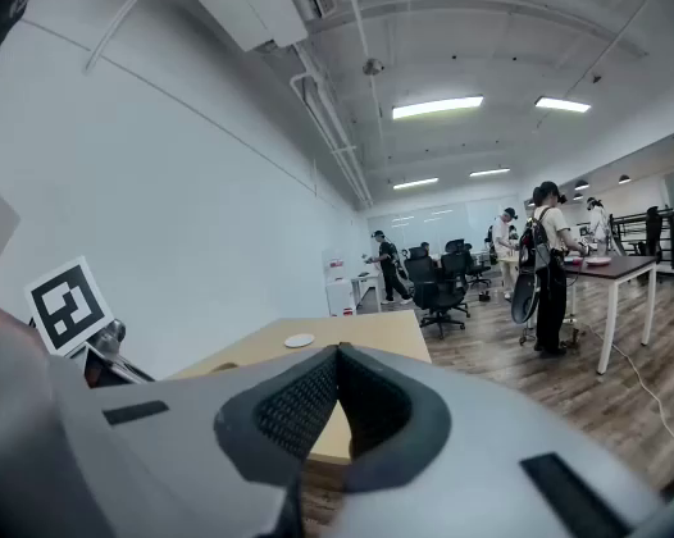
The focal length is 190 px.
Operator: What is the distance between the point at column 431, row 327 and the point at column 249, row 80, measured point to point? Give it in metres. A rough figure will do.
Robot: 3.36 metres
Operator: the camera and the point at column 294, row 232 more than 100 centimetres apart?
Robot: Yep
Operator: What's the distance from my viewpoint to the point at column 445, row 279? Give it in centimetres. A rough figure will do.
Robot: 235 centimetres
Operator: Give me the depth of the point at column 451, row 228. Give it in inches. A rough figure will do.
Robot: 182 inches
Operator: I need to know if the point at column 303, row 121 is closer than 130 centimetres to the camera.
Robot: Nope
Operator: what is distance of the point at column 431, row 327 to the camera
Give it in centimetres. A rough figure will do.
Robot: 240 centimetres
